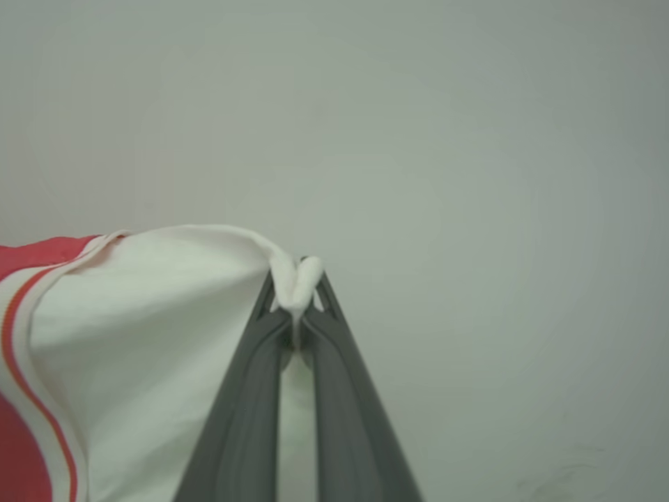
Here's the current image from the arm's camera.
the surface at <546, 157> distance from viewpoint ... 0.306 metres.
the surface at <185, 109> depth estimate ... 0.252 metres.
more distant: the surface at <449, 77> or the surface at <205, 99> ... The surface at <449, 77>.
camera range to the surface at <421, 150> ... 0.288 metres.
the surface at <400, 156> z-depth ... 0.286 metres.
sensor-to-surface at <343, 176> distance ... 0.282 metres.
